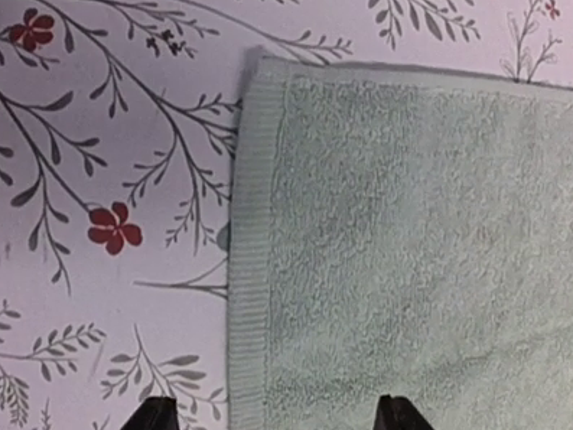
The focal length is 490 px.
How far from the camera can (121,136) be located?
16.2 cm

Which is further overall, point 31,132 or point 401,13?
point 401,13

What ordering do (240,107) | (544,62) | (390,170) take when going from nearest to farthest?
(240,107), (390,170), (544,62)

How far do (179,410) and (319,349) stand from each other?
0.060 m

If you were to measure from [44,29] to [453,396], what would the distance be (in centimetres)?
23.7

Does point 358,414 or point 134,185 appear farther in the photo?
point 358,414

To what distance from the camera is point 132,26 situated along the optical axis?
0.158 m

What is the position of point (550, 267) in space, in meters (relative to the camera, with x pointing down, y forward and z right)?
(0.030, 0.237, 0.141)

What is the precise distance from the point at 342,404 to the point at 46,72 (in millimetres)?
175

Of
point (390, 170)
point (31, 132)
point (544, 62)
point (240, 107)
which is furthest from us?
point (544, 62)

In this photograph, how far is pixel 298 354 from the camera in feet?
0.625

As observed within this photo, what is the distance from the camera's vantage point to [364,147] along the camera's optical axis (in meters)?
0.192

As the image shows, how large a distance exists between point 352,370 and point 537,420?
0.460 feet

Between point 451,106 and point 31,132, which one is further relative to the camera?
point 451,106

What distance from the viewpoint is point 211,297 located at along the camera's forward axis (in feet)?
0.584

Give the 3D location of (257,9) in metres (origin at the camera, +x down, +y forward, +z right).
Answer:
(-0.077, 0.173, -0.011)

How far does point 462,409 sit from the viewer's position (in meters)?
0.225

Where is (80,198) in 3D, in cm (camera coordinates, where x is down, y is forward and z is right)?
(-0.5, 15.9, -7.1)

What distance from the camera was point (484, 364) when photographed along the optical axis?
22.6cm

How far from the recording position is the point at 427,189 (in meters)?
0.205

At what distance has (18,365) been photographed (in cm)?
15.6

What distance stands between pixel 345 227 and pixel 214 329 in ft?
0.210

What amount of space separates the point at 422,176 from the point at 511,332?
0.101m
